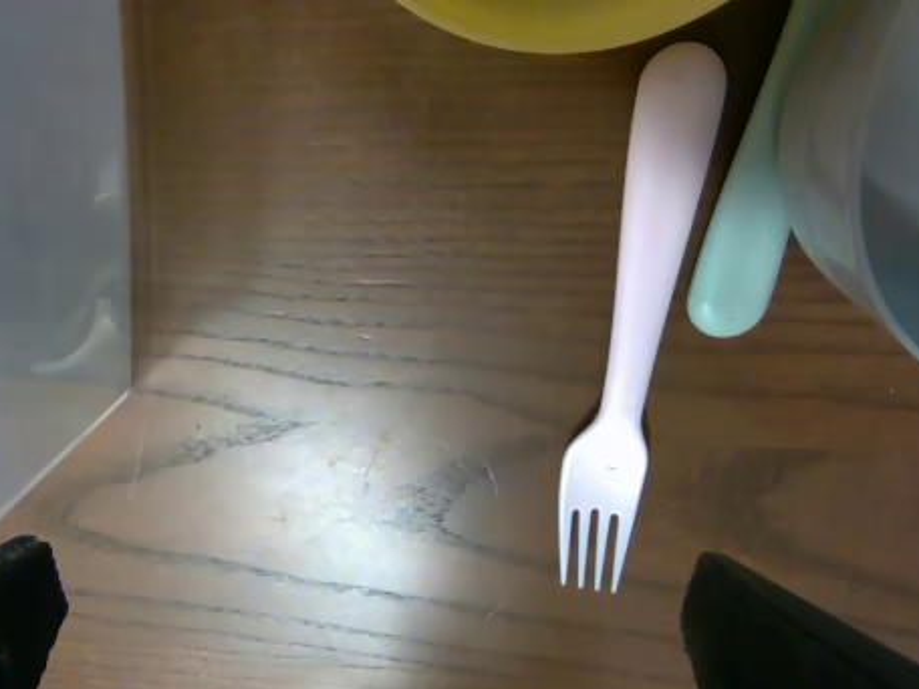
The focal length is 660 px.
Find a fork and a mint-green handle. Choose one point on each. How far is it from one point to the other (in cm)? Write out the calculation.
Fork: pixel (684, 77), depth ~ 16.5 cm
Mint-green handle: pixel (742, 250), depth ~ 17.5 cm
Offset across the image ~ 4.7 cm
Depth offset = 17.5 - 16.5 = 1.0 cm
Distance = sqrt(offset across the image**2 + depth offset**2) = sqrt(4.7**2 + 1.0**2) = 4.8 cm
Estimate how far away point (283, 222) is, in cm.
19.9
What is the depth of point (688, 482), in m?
0.206
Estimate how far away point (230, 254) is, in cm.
20.5
